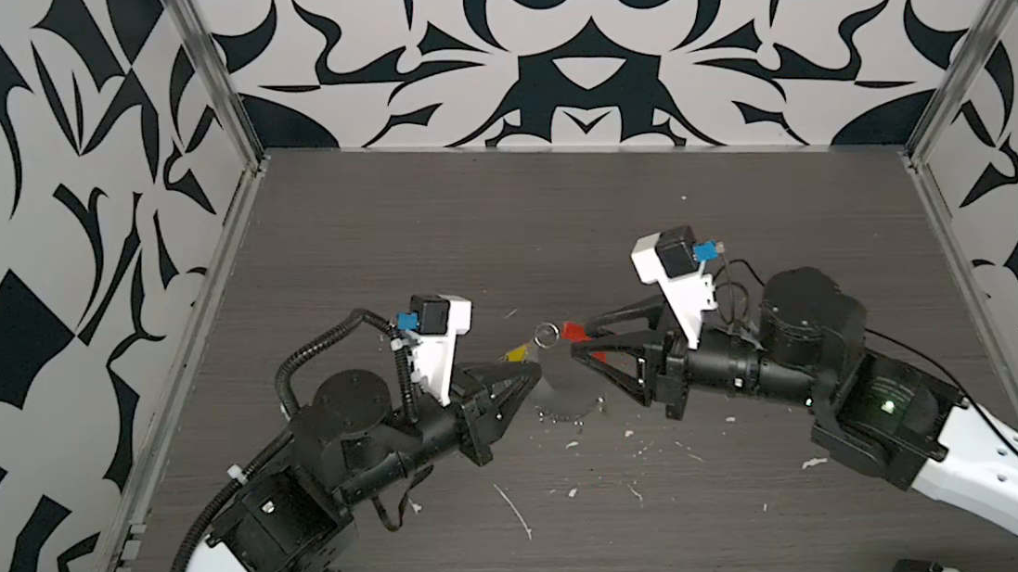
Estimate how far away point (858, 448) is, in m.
0.50
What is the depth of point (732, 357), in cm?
55.5
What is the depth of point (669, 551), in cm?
81.9
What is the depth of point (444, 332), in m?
0.61
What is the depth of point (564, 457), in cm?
89.0
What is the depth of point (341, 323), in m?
0.49
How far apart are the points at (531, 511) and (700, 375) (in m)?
0.39
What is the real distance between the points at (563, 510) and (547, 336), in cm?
29.6
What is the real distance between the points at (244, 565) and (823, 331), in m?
0.44
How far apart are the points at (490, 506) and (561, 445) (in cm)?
11.5
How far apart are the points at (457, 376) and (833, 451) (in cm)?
31.2
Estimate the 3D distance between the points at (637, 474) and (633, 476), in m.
0.006
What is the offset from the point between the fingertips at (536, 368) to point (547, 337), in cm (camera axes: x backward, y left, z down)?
0.0, -1.1, -2.9
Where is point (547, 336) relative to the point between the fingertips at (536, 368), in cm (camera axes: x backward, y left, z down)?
-0.1, -1.0, -3.1
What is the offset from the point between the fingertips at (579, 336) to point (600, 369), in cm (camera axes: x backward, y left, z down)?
2.3, -1.7, 2.4
